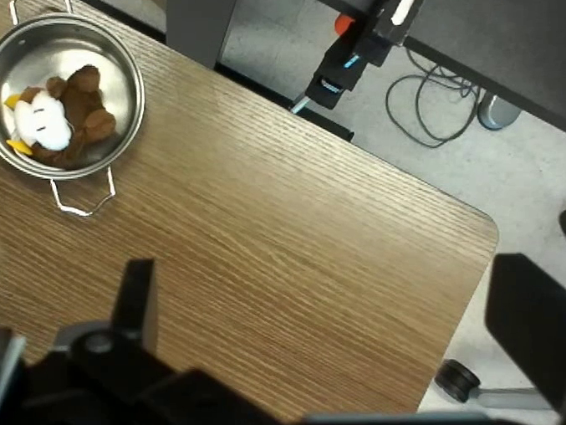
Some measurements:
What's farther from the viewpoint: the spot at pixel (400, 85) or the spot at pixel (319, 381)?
the spot at pixel (400, 85)
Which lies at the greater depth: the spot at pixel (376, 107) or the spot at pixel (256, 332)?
the spot at pixel (376, 107)
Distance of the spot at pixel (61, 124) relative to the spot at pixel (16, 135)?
1.4 inches
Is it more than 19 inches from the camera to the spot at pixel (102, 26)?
no
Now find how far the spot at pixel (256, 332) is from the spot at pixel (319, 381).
2.1 inches
